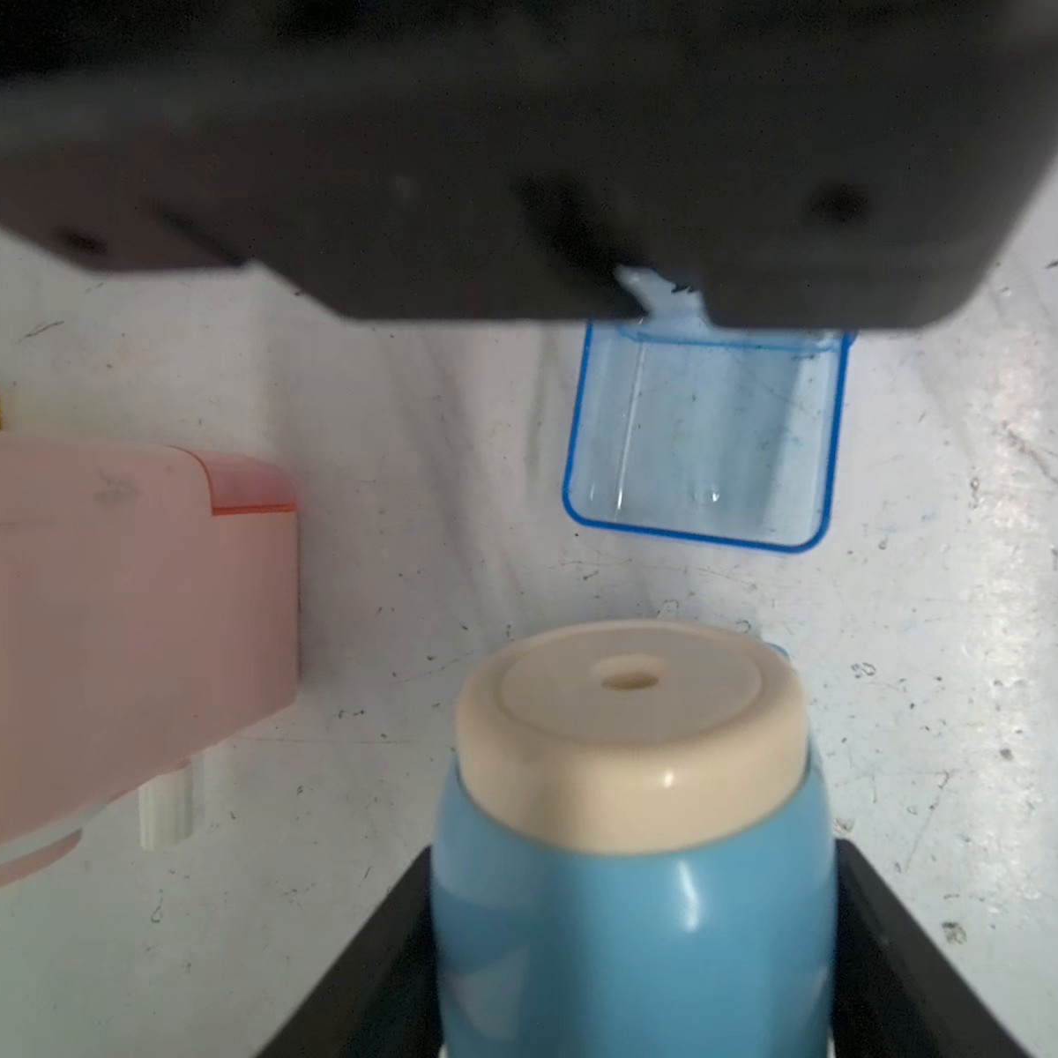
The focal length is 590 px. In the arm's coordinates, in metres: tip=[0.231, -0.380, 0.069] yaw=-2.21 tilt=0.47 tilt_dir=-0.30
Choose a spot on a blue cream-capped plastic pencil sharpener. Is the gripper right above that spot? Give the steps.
Blue cream-capped plastic pencil sharpener: at (632, 942)
Going straight down, the gripper lands at: (604, 864)
Error right in the picture ~ 0.008 m
Error up in the picture ~ 0.012 m (as if seen from straight overhead; perspective puts the point's pixel below the landing spot)
Picture right, in the arm's axes = (cos(yaw), sin(yaw)) = (cos(-2.21), sin(-2.21)) = (-0.597, -0.803)
Picture up, in the arm's axes = (-sin(yaw), cos(yaw)) = (0.803, -0.597)
Move = error right * picture right + error up * picture up = 0.008 * (-0.597, -0.803) + 0.012 * (0.803, -0.597) = (0.005, -0.014) m
Goal = tip + move = (0.231, -0.380) + (0.005, -0.014) = (0.236, -0.394) m
Length of the move = sqrt(0.005**2 + (-0.014)**2) = 0.015 m
Lined up (within 0.02 m)? 0.015 < 0.02, so yes
